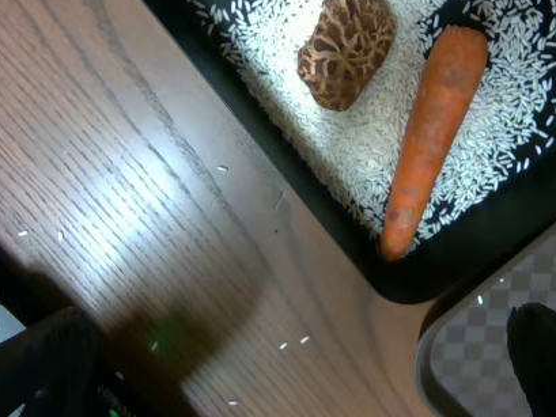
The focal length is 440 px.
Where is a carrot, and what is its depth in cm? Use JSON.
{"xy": [457, 57], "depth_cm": 22.1}
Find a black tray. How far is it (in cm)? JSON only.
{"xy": [457, 258], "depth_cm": 26.1}
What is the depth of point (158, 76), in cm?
24.8
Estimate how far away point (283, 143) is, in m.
0.257
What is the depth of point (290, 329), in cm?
28.7
